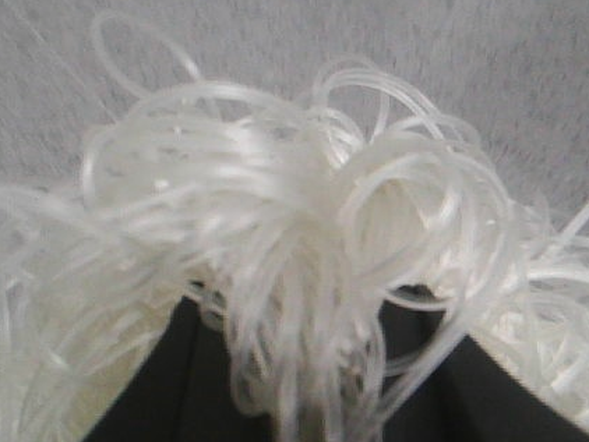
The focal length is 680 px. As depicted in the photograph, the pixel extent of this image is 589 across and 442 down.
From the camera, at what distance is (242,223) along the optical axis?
0.117 meters

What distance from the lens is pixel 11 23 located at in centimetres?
37.6

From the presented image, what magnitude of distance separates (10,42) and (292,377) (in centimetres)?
33.5

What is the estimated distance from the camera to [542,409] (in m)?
0.082

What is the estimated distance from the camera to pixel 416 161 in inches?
4.95

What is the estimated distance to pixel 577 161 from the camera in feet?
1.301

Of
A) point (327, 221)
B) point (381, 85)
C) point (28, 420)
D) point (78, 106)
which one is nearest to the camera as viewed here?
point (327, 221)

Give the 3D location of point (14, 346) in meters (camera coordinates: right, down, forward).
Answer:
(-0.065, 0.029, 0.163)

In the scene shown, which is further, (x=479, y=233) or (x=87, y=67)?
(x=87, y=67)

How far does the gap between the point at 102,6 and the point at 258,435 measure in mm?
364

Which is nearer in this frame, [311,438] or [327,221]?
[311,438]

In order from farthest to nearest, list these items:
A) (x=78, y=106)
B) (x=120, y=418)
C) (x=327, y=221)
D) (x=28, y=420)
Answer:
(x=78, y=106)
(x=28, y=420)
(x=327, y=221)
(x=120, y=418)

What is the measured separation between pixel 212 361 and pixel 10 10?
1.151ft

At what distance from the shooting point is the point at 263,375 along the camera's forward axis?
93 mm

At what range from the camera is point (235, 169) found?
4.98 inches

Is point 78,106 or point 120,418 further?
point 78,106

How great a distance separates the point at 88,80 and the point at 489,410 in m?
0.326

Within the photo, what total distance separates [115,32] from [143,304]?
0.297 meters

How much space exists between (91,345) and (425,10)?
1.222ft

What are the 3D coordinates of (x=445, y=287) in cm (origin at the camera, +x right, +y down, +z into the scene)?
(2.7, 1.2, 12.2)

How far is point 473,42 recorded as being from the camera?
0.439m

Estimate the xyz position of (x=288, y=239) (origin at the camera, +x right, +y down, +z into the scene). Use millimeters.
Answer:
(-1, 3, 114)

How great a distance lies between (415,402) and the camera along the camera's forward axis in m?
0.091
